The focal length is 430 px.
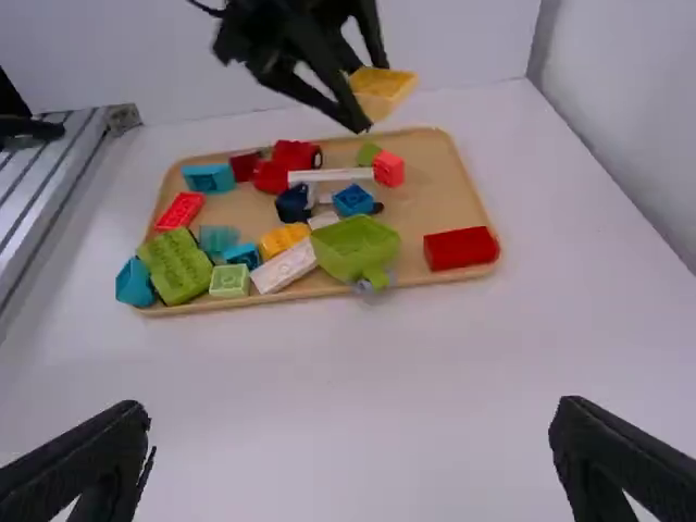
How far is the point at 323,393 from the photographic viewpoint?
0.35 m

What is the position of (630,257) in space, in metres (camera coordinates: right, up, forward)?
(0.278, 0.009, 0.418)

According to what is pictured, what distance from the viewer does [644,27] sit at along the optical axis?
1.495ft

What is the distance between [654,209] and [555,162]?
0.399 feet

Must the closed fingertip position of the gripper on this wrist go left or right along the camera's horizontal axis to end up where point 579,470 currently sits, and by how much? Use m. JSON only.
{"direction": "right", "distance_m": 0.045}

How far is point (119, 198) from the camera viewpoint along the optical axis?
1.837ft

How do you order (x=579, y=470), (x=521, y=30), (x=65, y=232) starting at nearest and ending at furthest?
1. (x=579, y=470)
2. (x=65, y=232)
3. (x=521, y=30)

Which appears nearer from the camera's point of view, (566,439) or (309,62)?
(566,439)

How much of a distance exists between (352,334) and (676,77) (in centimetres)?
41.0

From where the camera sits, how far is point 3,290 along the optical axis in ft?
1.39

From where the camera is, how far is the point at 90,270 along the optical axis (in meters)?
0.47

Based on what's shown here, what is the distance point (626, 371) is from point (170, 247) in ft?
1.43

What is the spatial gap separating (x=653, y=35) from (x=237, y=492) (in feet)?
1.93

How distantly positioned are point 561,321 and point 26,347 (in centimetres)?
50.1

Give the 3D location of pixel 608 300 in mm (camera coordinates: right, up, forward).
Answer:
(236, -32, 386)

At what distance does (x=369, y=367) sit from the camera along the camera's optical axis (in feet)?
1.19

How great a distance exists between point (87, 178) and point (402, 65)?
48.9 cm

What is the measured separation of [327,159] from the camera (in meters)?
0.57

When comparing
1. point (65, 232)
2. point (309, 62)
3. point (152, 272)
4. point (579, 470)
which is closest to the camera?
point (579, 470)

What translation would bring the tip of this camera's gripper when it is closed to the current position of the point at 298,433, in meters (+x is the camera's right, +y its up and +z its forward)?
(-0.040, -0.094, 0.233)

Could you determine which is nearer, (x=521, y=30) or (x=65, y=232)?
(x=65, y=232)

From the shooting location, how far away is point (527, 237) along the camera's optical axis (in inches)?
17.60

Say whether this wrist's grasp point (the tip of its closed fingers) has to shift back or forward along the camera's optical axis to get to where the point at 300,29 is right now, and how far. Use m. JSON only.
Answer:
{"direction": "forward", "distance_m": 0.145}

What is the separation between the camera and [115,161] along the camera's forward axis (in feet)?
2.04

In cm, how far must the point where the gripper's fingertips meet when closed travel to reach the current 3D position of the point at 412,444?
24.5

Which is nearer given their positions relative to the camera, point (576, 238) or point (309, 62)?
point (309, 62)

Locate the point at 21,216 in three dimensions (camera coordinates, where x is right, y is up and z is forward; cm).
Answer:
(-38.1, 5.7, 49.0)
